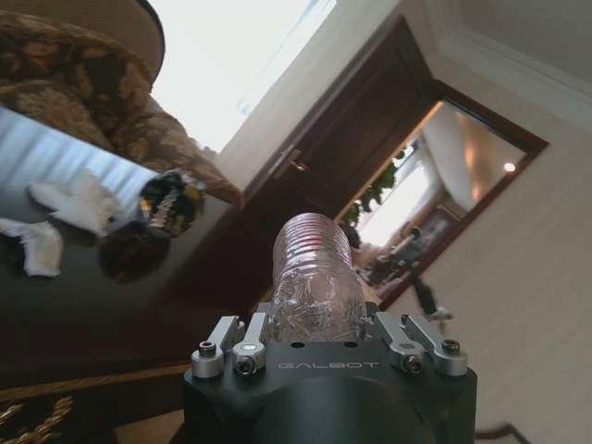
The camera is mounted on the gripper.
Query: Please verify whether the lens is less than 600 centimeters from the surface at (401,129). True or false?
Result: true
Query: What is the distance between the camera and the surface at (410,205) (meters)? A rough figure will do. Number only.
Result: 3.72
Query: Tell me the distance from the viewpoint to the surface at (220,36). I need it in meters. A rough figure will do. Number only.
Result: 2.58
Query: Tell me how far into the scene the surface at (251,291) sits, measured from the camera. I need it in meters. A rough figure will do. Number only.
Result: 0.66
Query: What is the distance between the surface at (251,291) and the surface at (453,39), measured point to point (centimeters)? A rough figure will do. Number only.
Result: 286
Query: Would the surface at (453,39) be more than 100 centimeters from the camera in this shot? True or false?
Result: true
